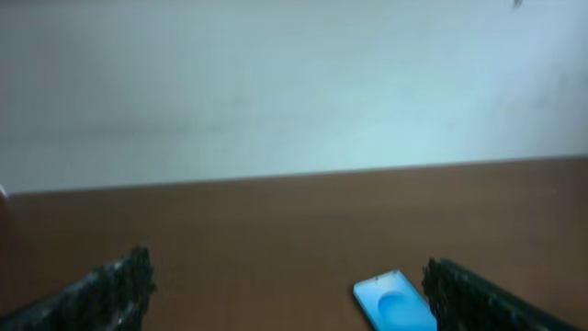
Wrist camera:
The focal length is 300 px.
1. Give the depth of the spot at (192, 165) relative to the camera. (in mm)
636 mm
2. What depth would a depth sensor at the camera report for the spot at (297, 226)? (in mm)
508 mm
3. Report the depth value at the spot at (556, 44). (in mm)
581 mm
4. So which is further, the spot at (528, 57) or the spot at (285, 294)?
the spot at (528, 57)
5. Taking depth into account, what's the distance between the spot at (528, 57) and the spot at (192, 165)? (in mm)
720 mm
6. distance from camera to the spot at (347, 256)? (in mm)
443 mm
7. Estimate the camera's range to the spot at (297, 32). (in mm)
532 mm
